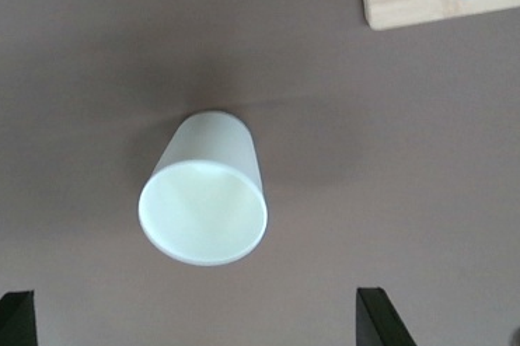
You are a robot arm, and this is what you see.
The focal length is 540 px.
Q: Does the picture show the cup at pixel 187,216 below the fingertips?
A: No.
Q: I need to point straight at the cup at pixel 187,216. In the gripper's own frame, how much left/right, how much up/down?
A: Move 1.7 centimeters to the left and 4.0 centimeters down.
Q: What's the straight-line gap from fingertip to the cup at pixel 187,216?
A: My estimate: 19.7 centimeters.
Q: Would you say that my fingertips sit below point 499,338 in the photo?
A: No.
